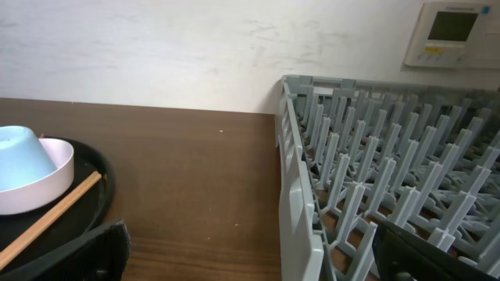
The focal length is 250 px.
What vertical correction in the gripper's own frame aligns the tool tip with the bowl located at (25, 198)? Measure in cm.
down: 11.7
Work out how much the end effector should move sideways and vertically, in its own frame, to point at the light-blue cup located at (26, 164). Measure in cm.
left: 26.7, then down: 8.2
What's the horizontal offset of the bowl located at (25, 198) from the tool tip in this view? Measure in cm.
left: 26.5
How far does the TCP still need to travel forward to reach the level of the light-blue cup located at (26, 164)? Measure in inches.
7.4
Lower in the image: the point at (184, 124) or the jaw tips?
the jaw tips
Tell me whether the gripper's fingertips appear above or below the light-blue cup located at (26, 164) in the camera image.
below
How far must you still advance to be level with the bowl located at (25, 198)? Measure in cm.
16.8
